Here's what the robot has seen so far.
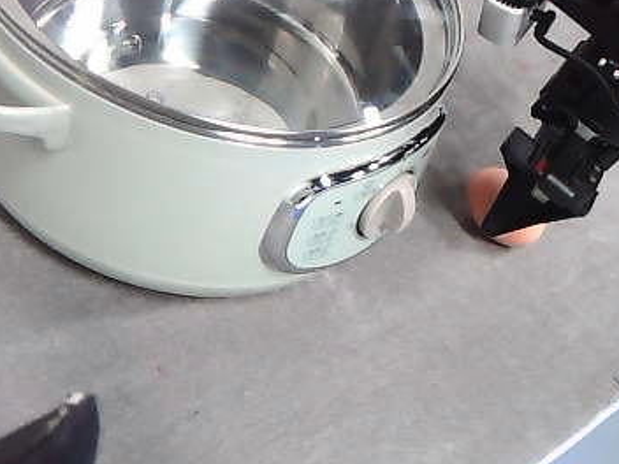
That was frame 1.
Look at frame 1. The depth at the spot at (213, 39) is 51.2 centimeters.
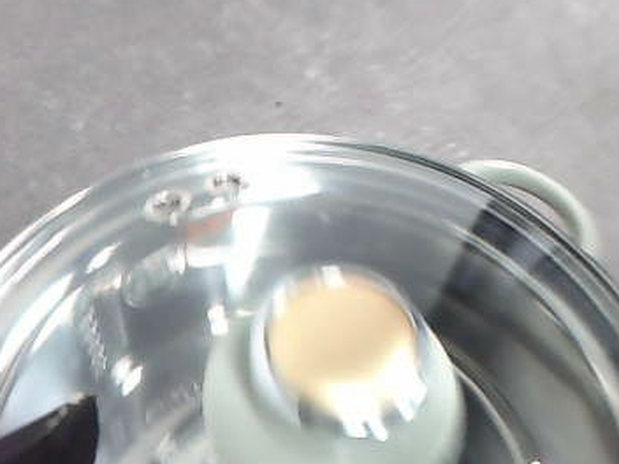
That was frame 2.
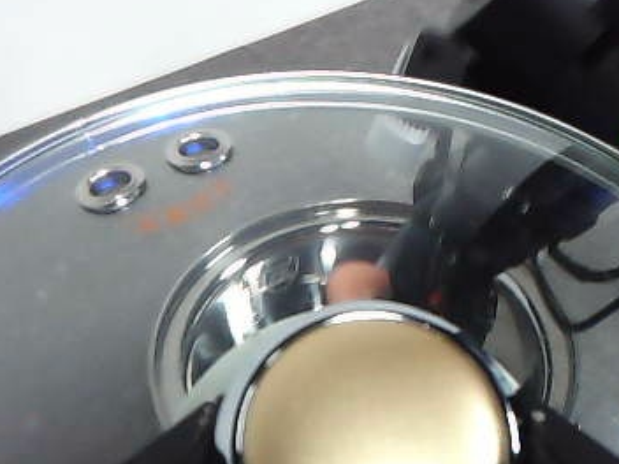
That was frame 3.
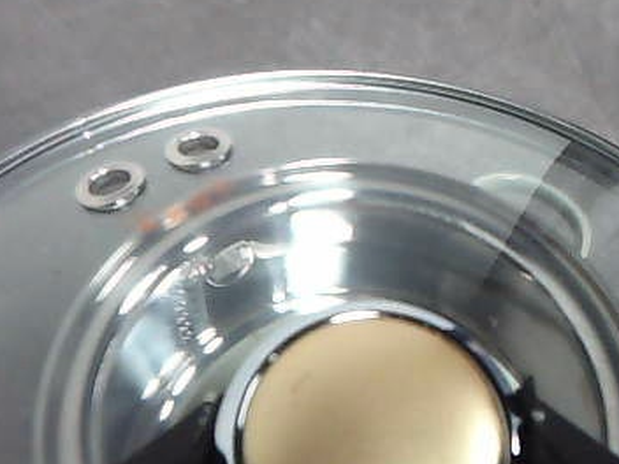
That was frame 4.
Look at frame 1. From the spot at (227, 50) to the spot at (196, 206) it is 19.7 centimeters.
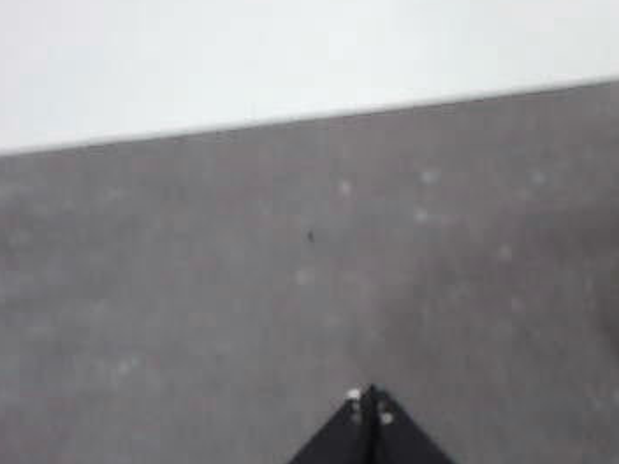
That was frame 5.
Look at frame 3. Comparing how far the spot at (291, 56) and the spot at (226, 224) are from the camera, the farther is the spot at (291, 56).
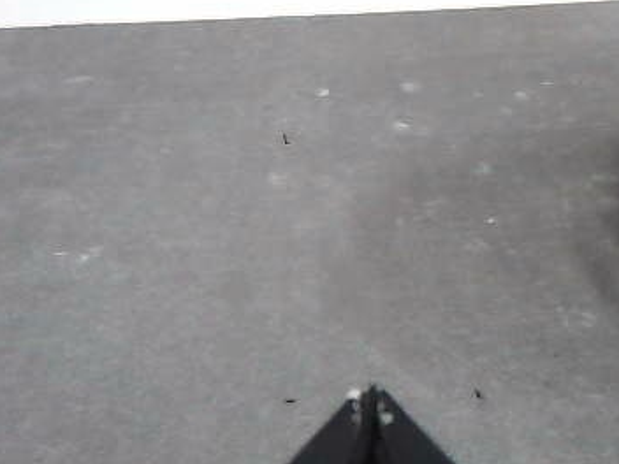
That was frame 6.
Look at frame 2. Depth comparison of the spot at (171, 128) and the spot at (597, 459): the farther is the spot at (171, 128).
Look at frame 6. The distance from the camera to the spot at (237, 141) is 51.7 centimeters.
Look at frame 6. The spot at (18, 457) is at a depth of 29.1 centimeters.
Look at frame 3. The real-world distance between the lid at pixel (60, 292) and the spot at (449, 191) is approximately 10.1 centimeters.
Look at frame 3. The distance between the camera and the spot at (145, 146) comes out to 20.1 centimeters.
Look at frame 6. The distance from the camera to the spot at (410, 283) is 37.1 centimeters.
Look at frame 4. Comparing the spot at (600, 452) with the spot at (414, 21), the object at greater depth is the spot at (414, 21).
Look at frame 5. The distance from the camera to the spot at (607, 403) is 33.9 centimeters.
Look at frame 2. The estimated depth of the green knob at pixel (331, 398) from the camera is 19.8 centimeters.
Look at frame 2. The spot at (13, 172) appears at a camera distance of 48.9 centimeters.
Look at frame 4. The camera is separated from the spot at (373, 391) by 11.1 centimeters.
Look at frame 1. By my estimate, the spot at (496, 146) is 58.8 centimeters from the camera.
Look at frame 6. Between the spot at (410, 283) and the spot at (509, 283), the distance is 4.6 centimeters.
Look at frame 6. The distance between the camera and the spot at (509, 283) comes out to 36.6 centimeters.
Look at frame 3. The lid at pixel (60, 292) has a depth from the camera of 19.0 centimeters.
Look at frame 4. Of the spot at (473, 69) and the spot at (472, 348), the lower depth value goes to the spot at (472, 348).
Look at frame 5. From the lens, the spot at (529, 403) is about 34.6 centimeters away.
